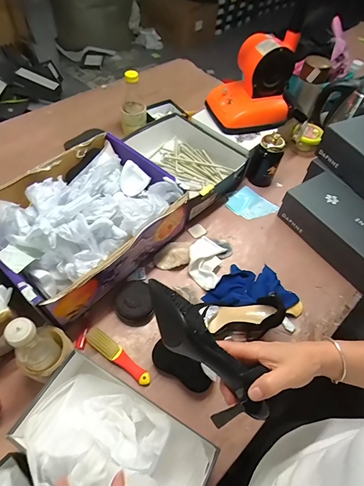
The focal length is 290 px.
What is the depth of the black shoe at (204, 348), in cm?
38.1
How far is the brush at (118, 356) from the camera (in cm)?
60.4
